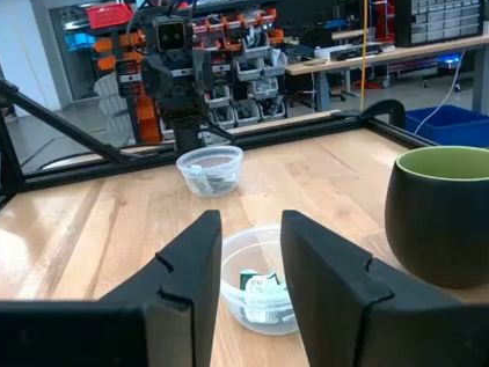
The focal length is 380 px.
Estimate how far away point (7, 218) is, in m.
0.633
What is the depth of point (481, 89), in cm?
272.1
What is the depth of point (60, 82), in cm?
505.0
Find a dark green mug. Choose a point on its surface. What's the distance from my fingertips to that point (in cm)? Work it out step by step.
Where the fingertips would meet: at (250, 224), depth: about 10.9 cm
Dark green mug: at (457, 198), depth: about 28.1 cm
Ahead = object depth - fingertip depth = 28.1 - 10.9 = 17.2 cm
Right of the fingertips: about 17.2 cm
Down from the fingertips: about 1.0 cm
Total distance = sqrt(ahead^2 + right^2 + down^2) = sqrt(17.2^2 + 17.2^2 + 1.0^2) = 24.3 cm
